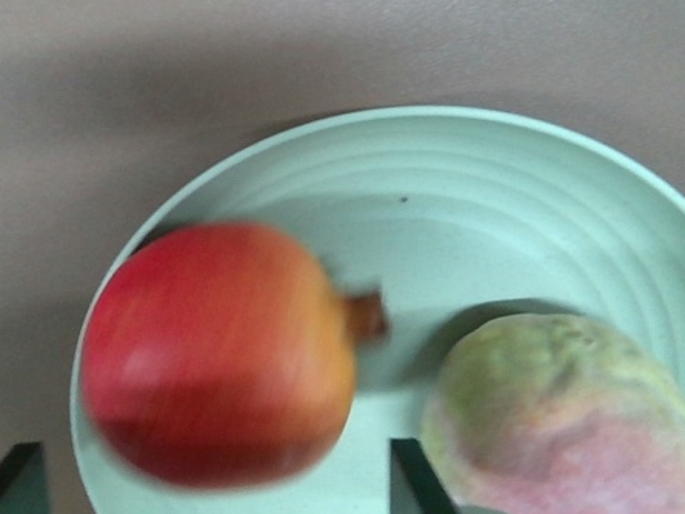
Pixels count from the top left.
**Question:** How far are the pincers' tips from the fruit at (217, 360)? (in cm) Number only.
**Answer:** 2.7

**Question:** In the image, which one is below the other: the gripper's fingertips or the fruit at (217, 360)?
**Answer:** the gripper's fingertips

